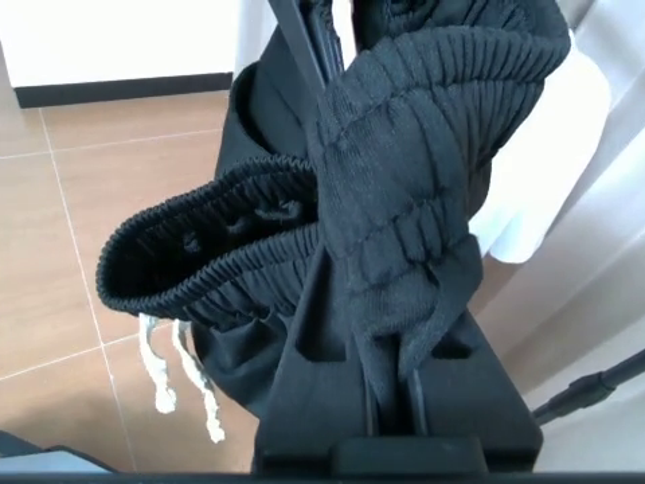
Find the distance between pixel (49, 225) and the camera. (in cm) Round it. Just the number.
138
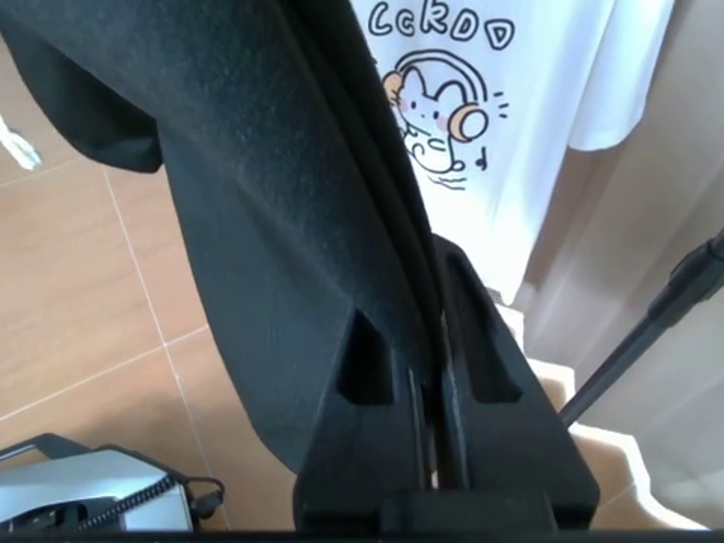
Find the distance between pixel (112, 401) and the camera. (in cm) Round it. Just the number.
113
